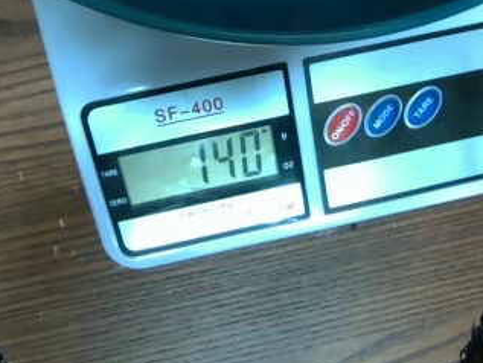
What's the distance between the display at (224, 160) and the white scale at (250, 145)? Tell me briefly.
That's roughly 0.4 inches.
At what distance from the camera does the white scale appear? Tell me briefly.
That's 6.7 inches.
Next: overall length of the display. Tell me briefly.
2.0 inches end to end.
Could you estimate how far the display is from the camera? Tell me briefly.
Close to 6.7 inches.
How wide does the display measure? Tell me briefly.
My estimate is 0.7 inches.
